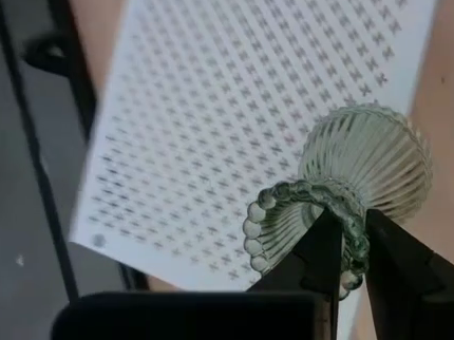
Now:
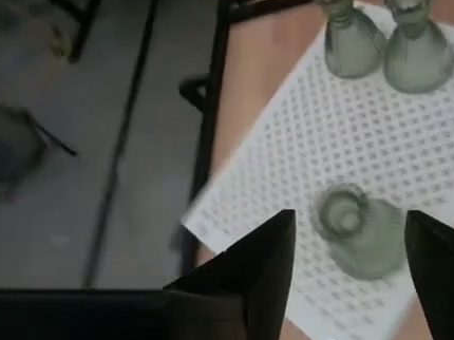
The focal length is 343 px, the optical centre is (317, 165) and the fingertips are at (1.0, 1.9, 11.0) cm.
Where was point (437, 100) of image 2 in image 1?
out of view
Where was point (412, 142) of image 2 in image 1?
[323, 10]
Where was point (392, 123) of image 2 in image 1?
out of view
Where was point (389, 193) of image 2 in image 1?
[314, 92]
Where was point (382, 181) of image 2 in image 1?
[301, 79]
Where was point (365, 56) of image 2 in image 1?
out of view
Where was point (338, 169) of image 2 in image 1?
[239, 82]
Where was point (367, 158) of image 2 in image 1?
[273, 55]
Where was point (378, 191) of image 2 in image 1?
[299, 95]
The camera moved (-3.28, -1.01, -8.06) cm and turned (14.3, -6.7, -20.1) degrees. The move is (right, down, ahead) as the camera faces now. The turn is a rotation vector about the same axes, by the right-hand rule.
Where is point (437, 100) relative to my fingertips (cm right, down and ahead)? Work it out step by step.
Same point in image 1: out of view, so can't triangulate
Depth by eye ≈ 31.8 cm
Right of the camera = (x - centre x) × depth / focal length = (437 - 317) × 31.8 / 343 = 11.1 cm
Down from the camera = (y - centre y) × depth / focal length = (100 - 165) × 31.8 / 343 = -6.0 cm
From the fingertips = (right, down, depth) - fingertips = (11.1, -6.0, 31.8) - (1.0, 1.9, 11.0) = (10.1, -7.9, 20.8) cm
Would closing now pinch that exact spot? no
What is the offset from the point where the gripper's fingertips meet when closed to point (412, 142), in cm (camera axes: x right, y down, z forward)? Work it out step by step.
Same point in image 1: (323, 10)
Lens distortion: small
Corrected for the turn = (323, 10) rotated by (-14.3, 6.7, 20.1) degrees = (397, 119)
Parallax in y = 119 - 142 = -23 px
Pixels from centre = 119 - 165 = -46 px
Depth = (focal length × move down - pixels from centre × move ahead) / parallax = (343 × (-1.01) - (-46) × (-8.06)) / (-23) = (-346.43 - 370.76) / (-23) = -717.19 / (-23) = 31.2 cm
Right of the camera = (x - centre x) × depth / focal length = (412 - 317) × 31.2 / 343 = 8.6 cm
Down from the camera = (y - centre y) × depth / focal length = (142 - 165) × 31.2 / 343 = -2.1 cm
From the fingertips = (right, down, depth) - fingertips = (8.6, -2.1, 31.2) - (1.0, 1.9, 11.0) = (7.6, -4.0, 20.2) cm
Would closing now pinch that exact spot? no
